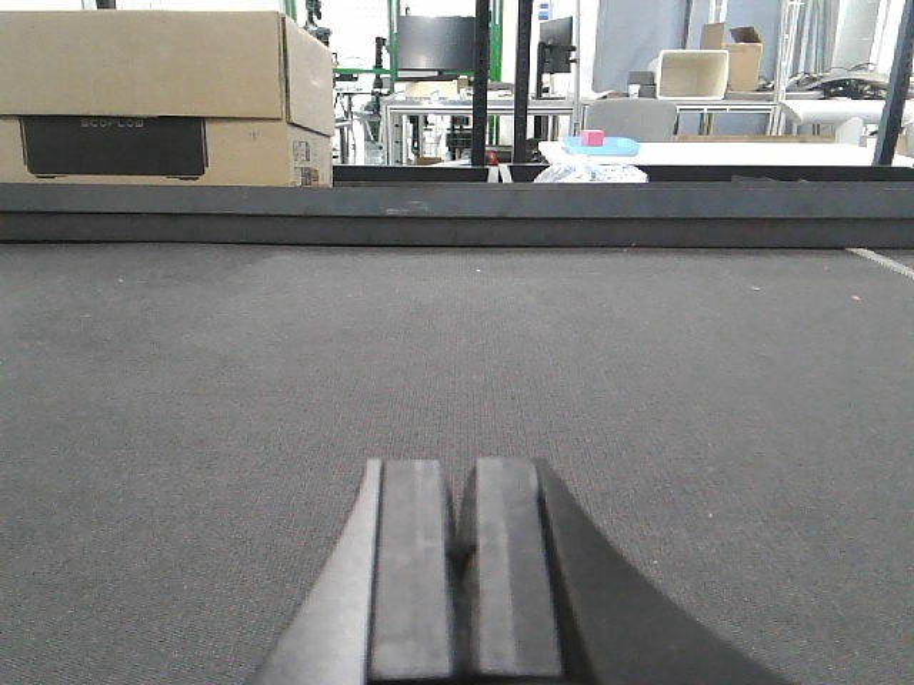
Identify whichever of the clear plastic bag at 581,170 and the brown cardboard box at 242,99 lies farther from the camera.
Of the clear plastic bag at 581,170 and the brown cardboard box at 242,99, the one sitting further away is the clear plastic bag.
